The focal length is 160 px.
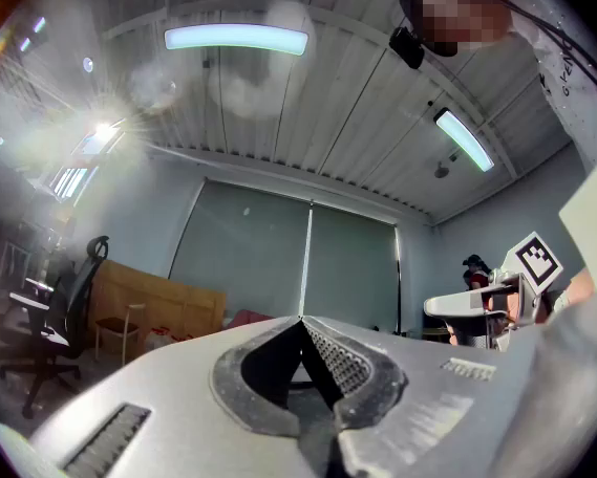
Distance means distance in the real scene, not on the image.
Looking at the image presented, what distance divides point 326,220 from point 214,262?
1.76 m

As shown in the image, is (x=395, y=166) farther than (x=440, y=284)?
No

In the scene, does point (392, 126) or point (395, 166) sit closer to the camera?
point (392, 126)

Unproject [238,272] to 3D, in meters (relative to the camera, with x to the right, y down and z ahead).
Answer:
(-0.762, 0.420, 1.925)

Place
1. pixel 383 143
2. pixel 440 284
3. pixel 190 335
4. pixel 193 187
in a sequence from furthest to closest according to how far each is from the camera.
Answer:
pixel 440 284 → pixel 193 187 → pixel 383 143 → pixel 190 335

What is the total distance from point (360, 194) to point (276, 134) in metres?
1.60

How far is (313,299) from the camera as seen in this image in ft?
6.64

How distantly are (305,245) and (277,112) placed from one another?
5.777ft

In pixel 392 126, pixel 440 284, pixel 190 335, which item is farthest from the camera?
pixel 440 284

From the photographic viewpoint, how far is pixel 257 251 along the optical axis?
6.813 feet

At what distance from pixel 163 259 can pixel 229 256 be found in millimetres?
833

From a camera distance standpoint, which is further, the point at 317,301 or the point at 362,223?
the point at 362,223

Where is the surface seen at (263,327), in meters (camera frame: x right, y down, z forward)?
(-0.022, 0.055, 0.089)

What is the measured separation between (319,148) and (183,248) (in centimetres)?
227.9

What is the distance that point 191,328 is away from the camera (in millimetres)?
1329

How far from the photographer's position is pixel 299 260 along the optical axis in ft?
7.12

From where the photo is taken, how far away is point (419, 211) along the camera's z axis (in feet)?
9.31

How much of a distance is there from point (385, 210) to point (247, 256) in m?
2.47

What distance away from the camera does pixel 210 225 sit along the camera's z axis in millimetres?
2041

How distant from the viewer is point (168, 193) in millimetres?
1857

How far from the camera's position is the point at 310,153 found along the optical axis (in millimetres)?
2079

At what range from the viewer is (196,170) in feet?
6.88

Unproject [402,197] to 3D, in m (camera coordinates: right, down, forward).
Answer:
(1.938, -0.784, 2.601)
